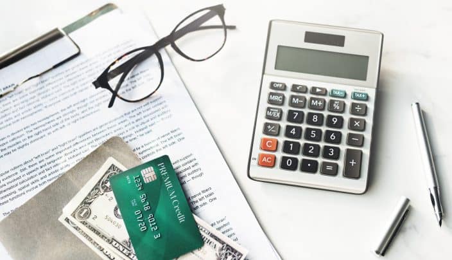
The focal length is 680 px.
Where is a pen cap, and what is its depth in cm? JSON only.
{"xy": [392, 226], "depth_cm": 59.2}
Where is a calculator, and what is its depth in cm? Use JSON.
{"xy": [316, 106], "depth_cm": 61.7}
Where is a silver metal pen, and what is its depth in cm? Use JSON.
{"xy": [427, 161], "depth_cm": 60.5}
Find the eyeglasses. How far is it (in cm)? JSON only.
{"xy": [151, 60], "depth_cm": 66.4}
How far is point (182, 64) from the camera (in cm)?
66.2
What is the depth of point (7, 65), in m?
0.660
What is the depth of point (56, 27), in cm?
67.7
